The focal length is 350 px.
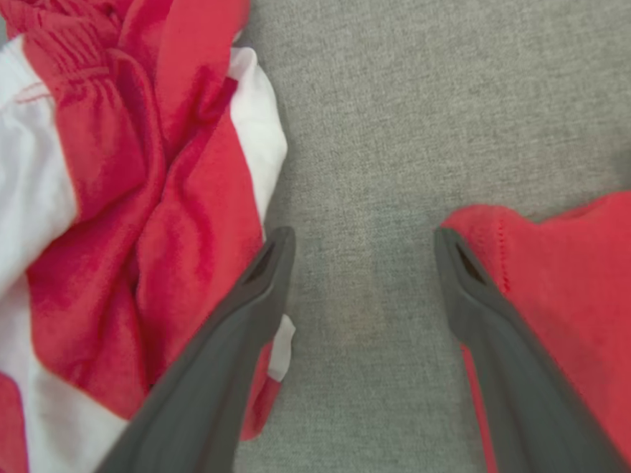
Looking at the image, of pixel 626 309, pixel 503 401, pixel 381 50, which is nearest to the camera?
pixel 503 401

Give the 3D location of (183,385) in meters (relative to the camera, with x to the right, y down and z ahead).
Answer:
(-0.023, 0.026, 0.065)

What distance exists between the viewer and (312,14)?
5.05 inches

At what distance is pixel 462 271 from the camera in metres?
0.085

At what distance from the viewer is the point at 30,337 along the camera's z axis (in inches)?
4.40

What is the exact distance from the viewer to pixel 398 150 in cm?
11.9

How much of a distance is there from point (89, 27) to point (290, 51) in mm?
64

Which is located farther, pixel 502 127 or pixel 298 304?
pixel 298 304

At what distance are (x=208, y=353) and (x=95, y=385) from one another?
0.239ft

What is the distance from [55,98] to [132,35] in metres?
0.048

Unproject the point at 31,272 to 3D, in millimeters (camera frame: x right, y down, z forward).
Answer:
(-87, 11, 114)

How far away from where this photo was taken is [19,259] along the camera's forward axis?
0.098 metres

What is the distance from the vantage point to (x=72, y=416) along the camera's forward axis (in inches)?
4.51

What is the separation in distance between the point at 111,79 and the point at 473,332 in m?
0.128

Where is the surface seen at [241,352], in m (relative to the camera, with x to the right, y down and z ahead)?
(-0.015, 0.023, 0.073)

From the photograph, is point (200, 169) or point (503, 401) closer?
point (503, 401)

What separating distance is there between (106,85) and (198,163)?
0.034 meters

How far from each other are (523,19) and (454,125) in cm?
4.1

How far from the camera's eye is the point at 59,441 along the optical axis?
0.371 feet

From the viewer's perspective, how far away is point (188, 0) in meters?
0.119

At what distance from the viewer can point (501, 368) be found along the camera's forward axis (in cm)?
6.5

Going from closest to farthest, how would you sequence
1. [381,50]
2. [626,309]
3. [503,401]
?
[503,401], [626,309], [381,50]

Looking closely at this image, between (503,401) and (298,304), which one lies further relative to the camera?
(298,304)
